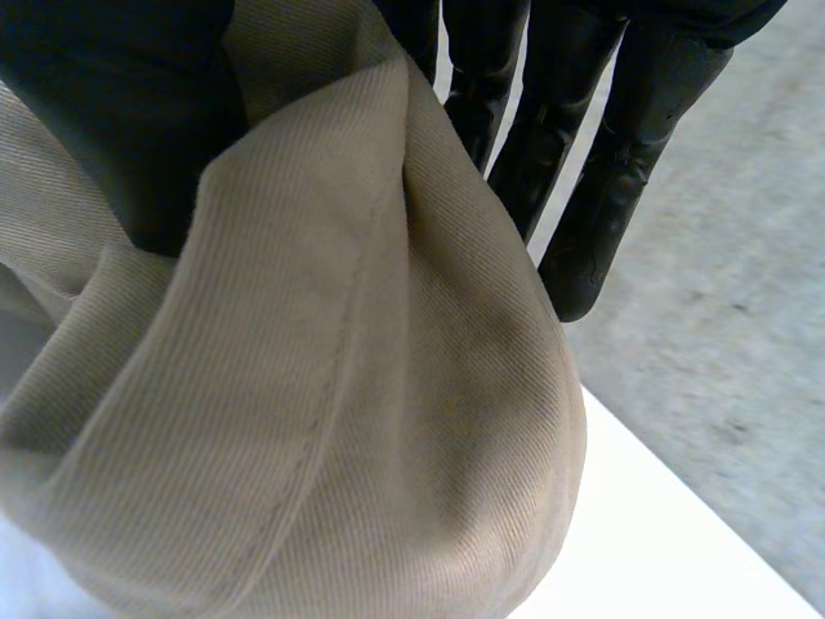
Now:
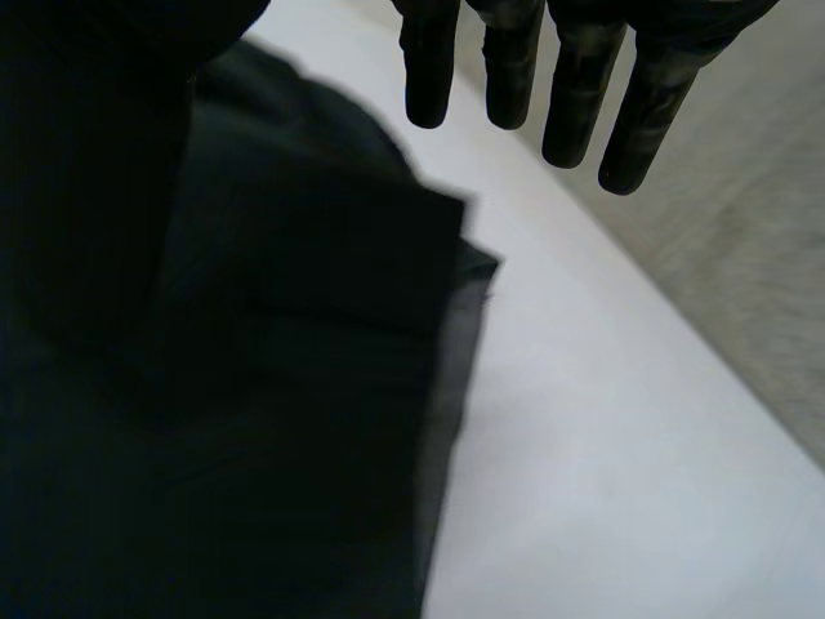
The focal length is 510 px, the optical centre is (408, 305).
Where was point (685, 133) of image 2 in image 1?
[561, 203]
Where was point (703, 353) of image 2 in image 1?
[606, 418]
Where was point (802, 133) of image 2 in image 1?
[664, 200]
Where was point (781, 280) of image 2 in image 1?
[668, 338]
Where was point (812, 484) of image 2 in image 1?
[735, 549]
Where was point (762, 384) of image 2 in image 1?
[665, 447]
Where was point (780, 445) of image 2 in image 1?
[696, 510]
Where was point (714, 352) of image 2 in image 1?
[615, 418]
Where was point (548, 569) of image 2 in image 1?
out of view
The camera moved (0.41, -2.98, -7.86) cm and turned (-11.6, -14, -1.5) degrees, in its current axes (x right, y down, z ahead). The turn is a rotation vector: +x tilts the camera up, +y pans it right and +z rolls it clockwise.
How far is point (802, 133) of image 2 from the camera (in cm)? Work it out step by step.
Same point in image 1: (664, 200)
Lens distortion: small
Corrected for the turn = (664, 200) rotated by (11.6, 14, 1.5) degrees = (880, 64)
Shift in x = 880 - 802 = 78 px
Pixels from centre = 880 - 408 = 472 px
Depth = (focal length · move right - pixels from centre · move ahead) / shift = (510 · 0.41 - 472 · (-7.86)) / 78 = (209.1 - (-3709.92)) / 78 = 3919.02 / 78 = 50.2 cm
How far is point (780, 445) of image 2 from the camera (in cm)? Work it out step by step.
Same point in image 1: (696, 510)
Lens distortion: small
Corrected for the turn = (696, 510) rotated by (11.6, 14, 1.5) degrees = (857, 434)
Shift in x = 857 - 780 = 77 px
Pixels from centre = 857 - 408 = 449 px
Depth = (focal length · move right - pixels from centre · move ahead) / shift = (510 · 0.41 - 449 · (-7.86)) / 77 = (209.1 - (-3529.14)) / 77 = 3738.24 / 77 = 48.5 cm
